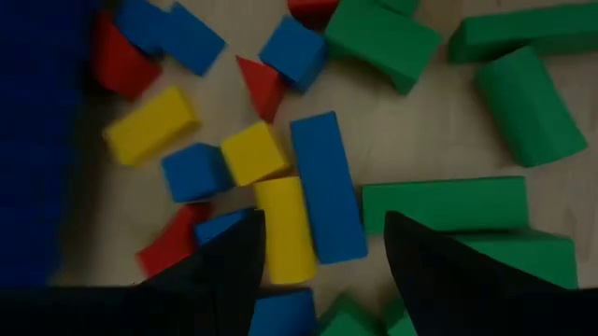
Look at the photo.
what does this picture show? a dimly lit view of colorful toy blocks spread over a light surface, with a dark gripper's fingers at the bottom.
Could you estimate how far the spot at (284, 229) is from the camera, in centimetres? 17.3 cm.
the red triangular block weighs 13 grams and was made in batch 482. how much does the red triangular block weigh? 13 grams
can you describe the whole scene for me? a bunch of toy blocks in blue, green, yellow and red are scattered on a light brown surface, with the green ones mostly on the right. something dark blue runs along the left edge, and two dark gripper fingers reach in from the bottom. the lighting is pretty dim.
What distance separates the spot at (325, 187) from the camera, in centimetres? 18.4 cm.
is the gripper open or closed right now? it's open
